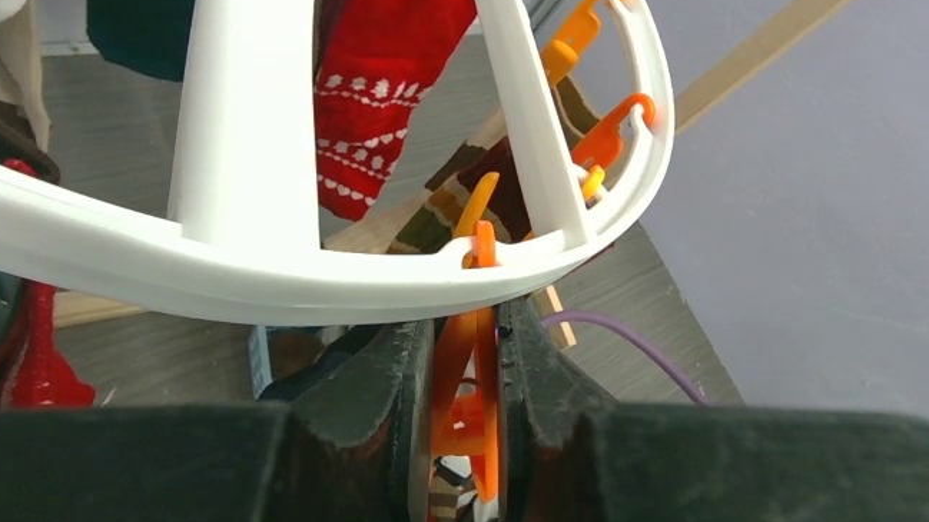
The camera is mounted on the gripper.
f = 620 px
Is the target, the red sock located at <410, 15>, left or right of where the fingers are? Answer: left
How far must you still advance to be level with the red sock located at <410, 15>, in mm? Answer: 236 mm
